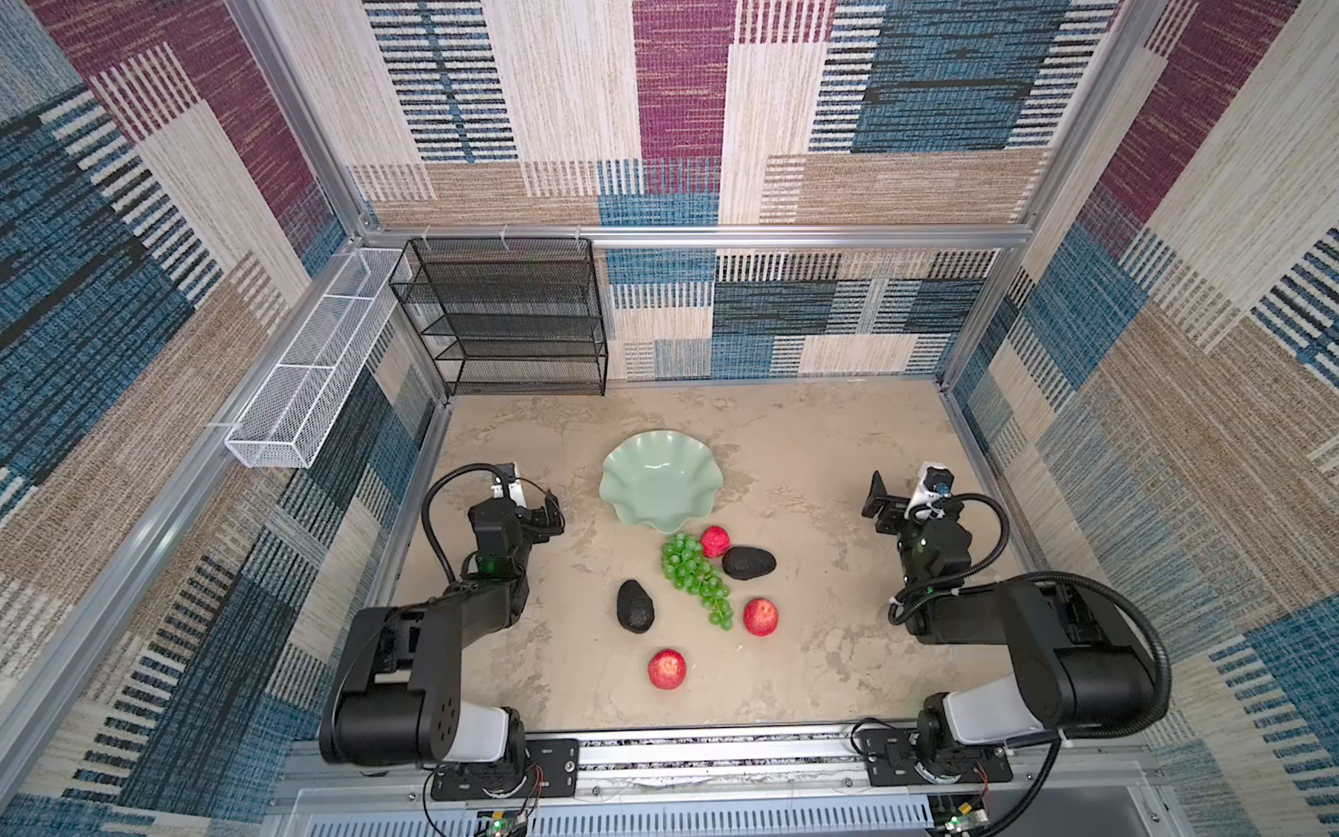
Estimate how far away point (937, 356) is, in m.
1.234
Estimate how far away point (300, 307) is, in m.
0.803
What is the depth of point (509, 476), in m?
0.806
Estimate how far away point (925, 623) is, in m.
0.699
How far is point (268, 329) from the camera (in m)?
0.751
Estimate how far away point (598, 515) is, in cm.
101.9
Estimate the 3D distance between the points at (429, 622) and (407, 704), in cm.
6.5
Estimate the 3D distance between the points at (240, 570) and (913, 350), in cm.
128.8
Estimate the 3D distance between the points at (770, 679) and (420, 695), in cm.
55.2
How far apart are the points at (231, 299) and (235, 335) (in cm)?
4.5
